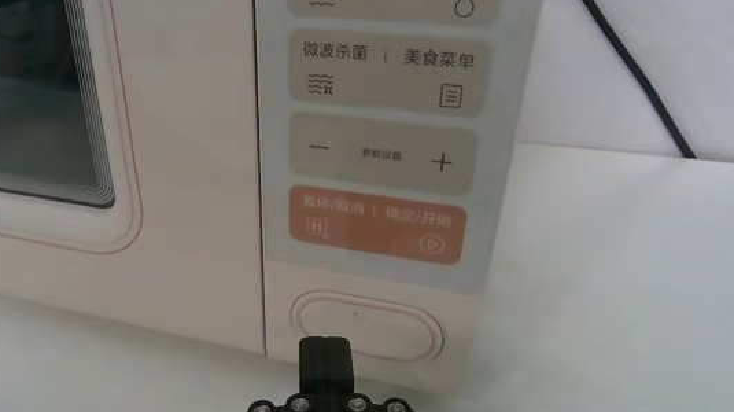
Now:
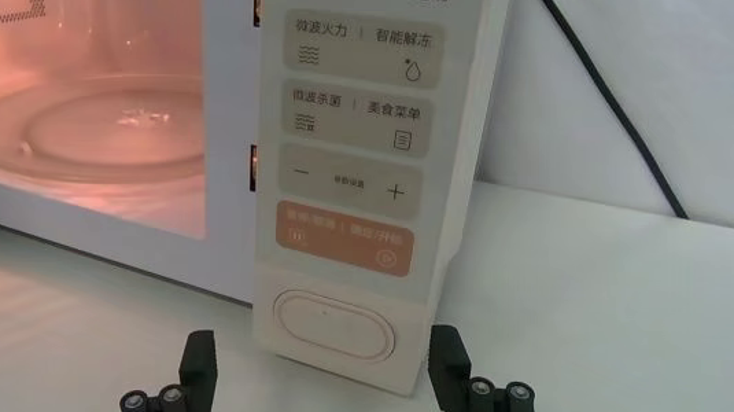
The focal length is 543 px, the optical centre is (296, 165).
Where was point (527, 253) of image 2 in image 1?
[543, 212]
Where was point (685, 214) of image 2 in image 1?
[692, 154]
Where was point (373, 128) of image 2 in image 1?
[412, 83]
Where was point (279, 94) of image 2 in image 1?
[284, 50]
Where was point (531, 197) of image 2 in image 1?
[532, 150]
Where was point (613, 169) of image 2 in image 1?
[616, 113]
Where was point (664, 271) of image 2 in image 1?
[688, 216]
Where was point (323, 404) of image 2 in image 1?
out of view
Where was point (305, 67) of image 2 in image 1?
[318, 12]
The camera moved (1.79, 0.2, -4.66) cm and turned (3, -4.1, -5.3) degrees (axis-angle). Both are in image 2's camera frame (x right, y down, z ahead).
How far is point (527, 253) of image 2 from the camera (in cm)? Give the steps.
Same point in image 1: (543, 212)
Lens distortion: small
Corrected for the turn = (543, 212) rotated by (-3, 4.1, 5.3) degrees = (586, 269)
Disparity in x = 586 - 527 = 59 px
Pixels from centre = 586 - 296 = 290 px
Depth = (focal length * move right - pixels from centre * move ahead) / disparity = (543 * 1.79 - 290 * (-4.66)) / 59 = (971.97 - (-1351.4)) / 59 = 2323.37 / 59 = 39.4 cm
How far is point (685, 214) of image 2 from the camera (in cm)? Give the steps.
Same point in image 1: (692, 154)
Lens distortion: small
Corrected for the turn = (692, 154) rotated by (-3, 4.1, 5.3) degrees = (754, 223)
Disparity in x = 754 - 685 = 69 px
Pixels from centre = 754 - 296 = 458 px
Depth = (focal length * move right - pixels from centre * move ahead) / disparity = (543 * 1.79 - 458 * (-4.66)) / 69 = (971.97 - (-2134.28)) / 69 = 3106.25 / 69 = 45.0 cm
